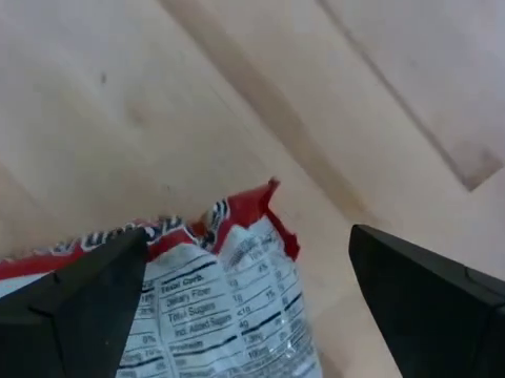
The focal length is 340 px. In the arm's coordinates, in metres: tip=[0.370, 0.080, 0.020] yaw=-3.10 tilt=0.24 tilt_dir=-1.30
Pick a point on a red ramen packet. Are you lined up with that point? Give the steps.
Red ramen packet: at (220, 327)
Spot straight below the gripper: (258, 243)
Offset right in the picture ≈ -0.011 m
Offset up in the picture ≈ -0.020 m
Picture right, in the arm's axes = (cos(yaw), sin(yaw)) = (cos(-3.10), sin(-3.10)) = (-0.999, -0.042)
Picture up, in the arm's axes = (-sin(yaw), cos(yaw)) = (0.042, -0.999)
Move = offset right × picture right + offset up × picture up = -0.011 × (-0.999, -0.042) + (-0.020) × (0.042, -0.999) = (0.010, 0.020) m
Goal = tip + move = (0.370, 0.080) + (0.010, 0.020) = (0.380, 0.100) m
Length of the move = √(0.010² + 0.020²) = 0.022 m
Lined up (within 0.02 m)? 0.022 ≥ 0.02, so no
